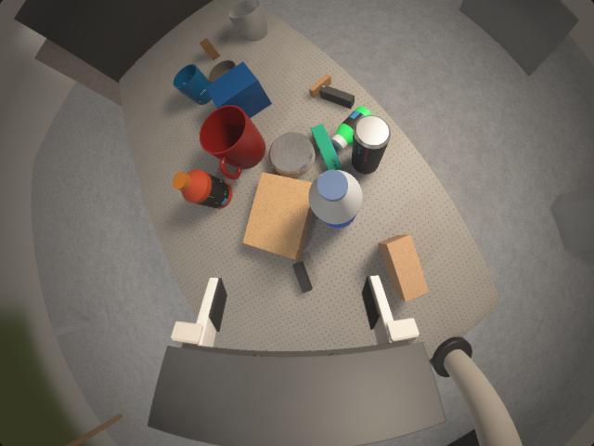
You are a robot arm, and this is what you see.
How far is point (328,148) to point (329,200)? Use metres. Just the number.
0.211
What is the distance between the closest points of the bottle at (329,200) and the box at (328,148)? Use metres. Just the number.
0.033
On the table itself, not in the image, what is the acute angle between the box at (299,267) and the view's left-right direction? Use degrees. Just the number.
70
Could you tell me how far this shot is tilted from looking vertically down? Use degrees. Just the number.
12
